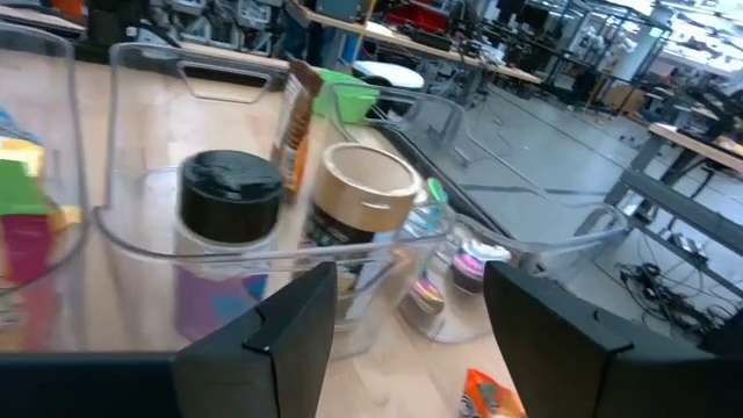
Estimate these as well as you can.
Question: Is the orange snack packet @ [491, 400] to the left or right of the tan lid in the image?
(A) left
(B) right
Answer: B

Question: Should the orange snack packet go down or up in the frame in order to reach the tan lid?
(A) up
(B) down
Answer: A

